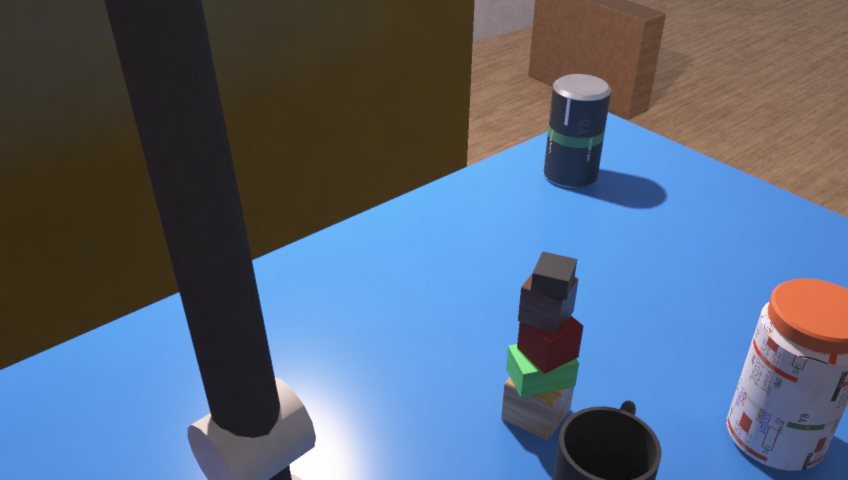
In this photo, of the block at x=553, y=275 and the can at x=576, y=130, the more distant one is the can.
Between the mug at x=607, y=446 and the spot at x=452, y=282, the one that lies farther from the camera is the spot at x=452, y=282.
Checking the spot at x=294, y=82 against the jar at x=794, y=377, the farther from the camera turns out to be the spot at x=294, y=82.
